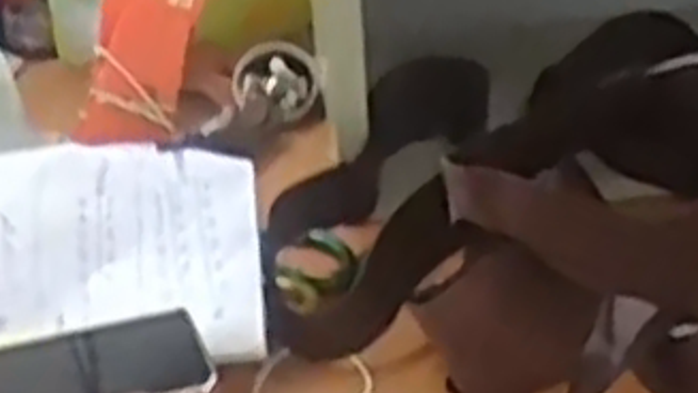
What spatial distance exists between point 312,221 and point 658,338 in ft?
0.838

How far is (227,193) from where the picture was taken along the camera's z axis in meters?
0.755

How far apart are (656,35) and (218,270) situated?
393 mm

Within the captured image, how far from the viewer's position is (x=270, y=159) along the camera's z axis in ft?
3.132

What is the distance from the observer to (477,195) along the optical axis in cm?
63.8

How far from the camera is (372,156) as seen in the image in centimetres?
100.1

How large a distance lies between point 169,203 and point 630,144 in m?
0.328

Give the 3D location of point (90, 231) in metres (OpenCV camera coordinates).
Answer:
(-0.148, 0.020, 0.751)

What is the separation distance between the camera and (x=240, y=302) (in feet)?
2.410

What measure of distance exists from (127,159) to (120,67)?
0.878 feet

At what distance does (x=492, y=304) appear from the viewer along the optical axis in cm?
64.4

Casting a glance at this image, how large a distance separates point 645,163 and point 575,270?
0.293m

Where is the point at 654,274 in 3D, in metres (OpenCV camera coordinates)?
(0.151, 0.039, 0.674)

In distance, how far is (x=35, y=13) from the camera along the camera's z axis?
3.962 ft

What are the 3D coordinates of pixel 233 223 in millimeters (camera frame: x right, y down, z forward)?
(-65, 15, 749)

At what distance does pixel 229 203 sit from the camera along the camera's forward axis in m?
0.753

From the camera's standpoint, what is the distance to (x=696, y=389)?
64.8cm
